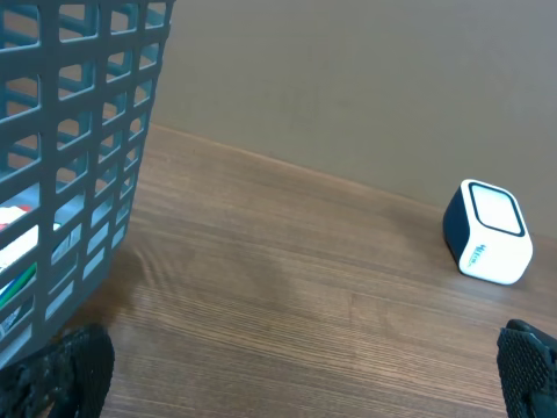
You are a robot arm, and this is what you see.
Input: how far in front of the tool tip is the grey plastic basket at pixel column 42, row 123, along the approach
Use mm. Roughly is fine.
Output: 76 millimetres.
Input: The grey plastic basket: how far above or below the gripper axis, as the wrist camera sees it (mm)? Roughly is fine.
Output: Up by 38 millimetres.
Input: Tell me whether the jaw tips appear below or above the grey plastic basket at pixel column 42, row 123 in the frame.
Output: Below.
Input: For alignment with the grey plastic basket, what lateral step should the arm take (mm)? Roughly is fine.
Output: Left by 104 millimetres.
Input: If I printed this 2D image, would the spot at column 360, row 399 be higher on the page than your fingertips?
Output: No.
